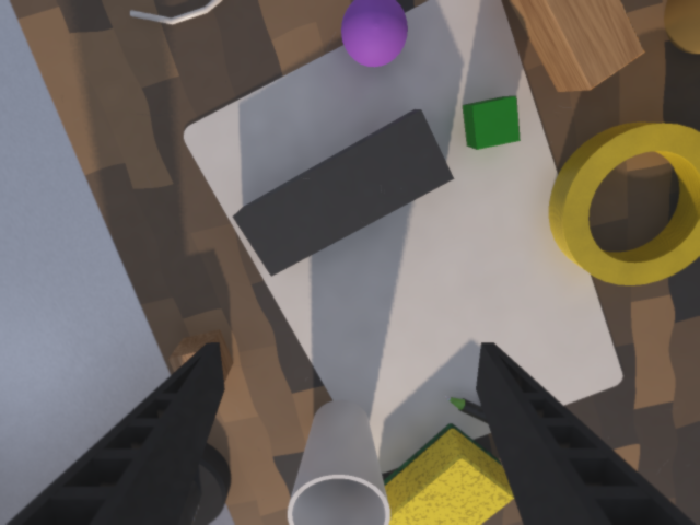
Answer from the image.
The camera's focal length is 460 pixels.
**Question:** Relative to the gripper's current aim, how far over and up or down is the sponge at (447, 483)? Use a full sentence.
**Answer:** To point right at the sponge at (447, 483), I need to shift 7.7 cm right and 21.4 cm down.

**Question:** how much do we translate the arm in the plane at right angles to the fingers to target the roll of tape at (585, 181)
Use a full sentence.
**Answer:** Centering the claw on the roll of tape at (585, 181) means moving it 15.4 cm right and 2.0 cm up.

**Question:** Estimate the distance between the fingertips and the cup at (343, 457). Use a full sentence.
**Answer:** Measured from the fingertips, the cup at (343, 457) is 19.9 cm away.

**Question:** fingers -> the block at (345, 193): lateral, vertical, depth? Use a full sentence.
**Answer:** Relative to the gripper's fingertips, the block at (345, 193) is positioned 0.3 cm left, 1.4 cm up and 17.4 cm forward.

